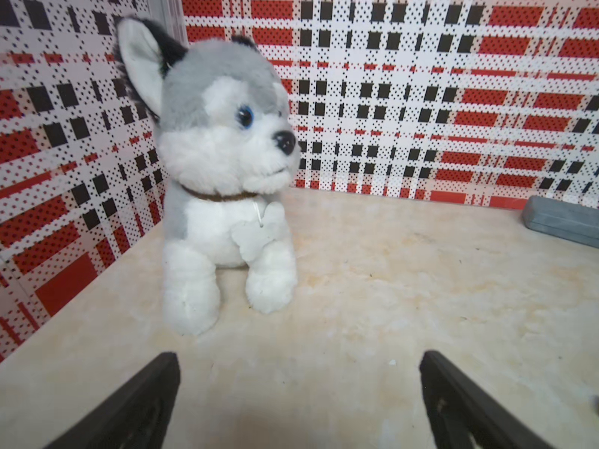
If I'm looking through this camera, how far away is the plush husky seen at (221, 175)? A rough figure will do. 18 centimeters
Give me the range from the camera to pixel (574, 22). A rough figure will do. 36 centimeters
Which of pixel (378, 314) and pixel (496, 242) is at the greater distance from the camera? Pixel (496, 242)
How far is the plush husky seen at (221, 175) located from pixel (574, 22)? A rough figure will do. 54 centimeters
